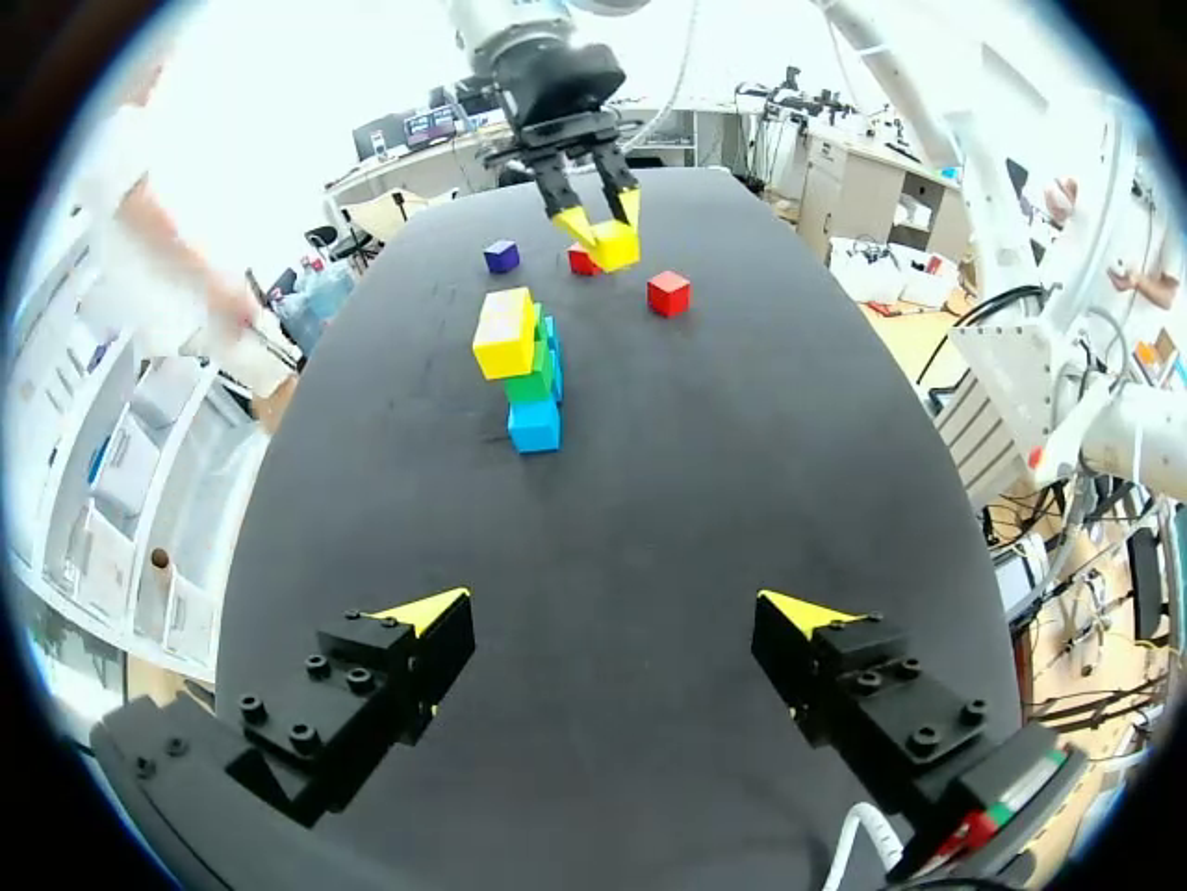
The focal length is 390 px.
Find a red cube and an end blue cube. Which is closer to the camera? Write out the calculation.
Red cube: pixel (670, 292), depth ≈ 33.5 cm
End blue cube: pixel (533, 422), depth ≈ 26.1 cm
Compare the depths: 26.1 < 33.5
Closer to the camera: end blue cube
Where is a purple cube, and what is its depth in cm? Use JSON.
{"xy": [501, 255], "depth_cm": 41.4}
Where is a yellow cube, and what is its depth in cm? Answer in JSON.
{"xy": [505, 335], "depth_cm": 22.5}
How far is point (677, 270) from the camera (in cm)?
41.0
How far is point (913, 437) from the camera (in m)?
0.26
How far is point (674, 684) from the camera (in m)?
0.19
